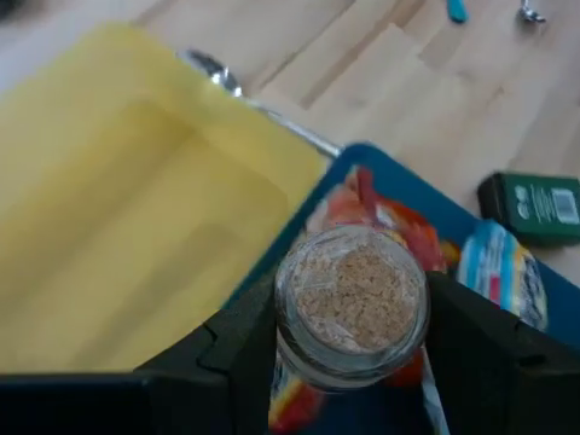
Prompt: Judge whether the point at (x=313, y=79) lies more than 0.67 meters away from the camera.
Response: No.

Prompt: Does the gap between the lens and the point at (x=444, y=143) exceed 0.2 meters?
Response: Yes.

Prompt: Tell me which of the point at (x=411, y=52) and the point at (x=110, y=163) is more distant from the lens.
Response: Farther: the point at (x=411, y=52)

Prompt: I want to know how far the point at (x=123, y=175) is from the camera.
Response: About 0.306 meters from the camera.

Prompt: What's the straight distance from the point at (x=369, y=318) over to the point at (x=411, y=52)?
Response: Just about 0.380 meters.

Prompt: Compared with the point at (x=284, y=83), is the point at (x=369, y=318) farther from the camera?
Response: No.

